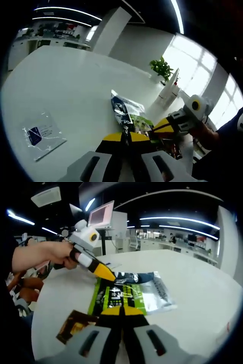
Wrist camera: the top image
Q: what depth is the green sachet @ [141, 123] at
A: Maybe 6 inches.
Q: Determine whether the point at [64, 93] is located at a distance greater than 3 inches from the camera. (Y/N)
A: Y
Q: From the camera's viewpoint, is the point at [145, 131] closer in than the point at [162, 118]? (Y/N)
A: Y
Q: Nearer to camera: the point at [82, 92], or the point at [85, 118]?
A: Going with the point at [85, 118].
Q: Which one is farther, camera-wise: the point at [110, 41] or the point at [147, 134]?
A: Looks like the point at [110, 41].
Q: Can you measure the green sachet @ [141, 123] to the point at [162, 118]?
A: roughly 5 inches
